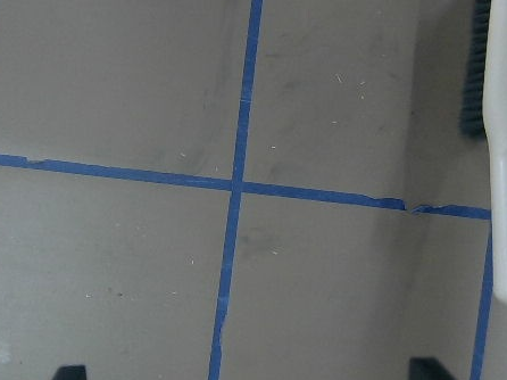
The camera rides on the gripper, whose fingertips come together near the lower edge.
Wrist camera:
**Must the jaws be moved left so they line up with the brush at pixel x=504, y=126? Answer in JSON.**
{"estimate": false}

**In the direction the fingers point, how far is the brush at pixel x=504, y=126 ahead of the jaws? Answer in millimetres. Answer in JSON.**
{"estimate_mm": 273}

